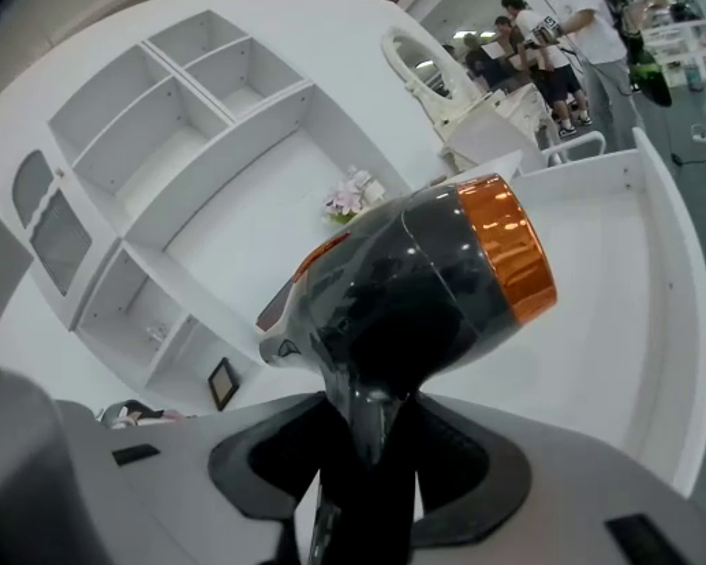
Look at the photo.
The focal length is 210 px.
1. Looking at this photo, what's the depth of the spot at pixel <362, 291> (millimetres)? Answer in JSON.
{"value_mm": 77}
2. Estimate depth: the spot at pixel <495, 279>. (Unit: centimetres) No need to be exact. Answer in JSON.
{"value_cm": 6}
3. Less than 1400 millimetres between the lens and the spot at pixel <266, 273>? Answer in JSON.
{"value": true}
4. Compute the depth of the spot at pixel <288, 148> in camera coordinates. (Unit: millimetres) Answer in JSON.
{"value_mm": 739}
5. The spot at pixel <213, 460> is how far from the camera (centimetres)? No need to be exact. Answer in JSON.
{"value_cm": 4}
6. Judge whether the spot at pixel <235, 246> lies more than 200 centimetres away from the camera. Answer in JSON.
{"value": false}
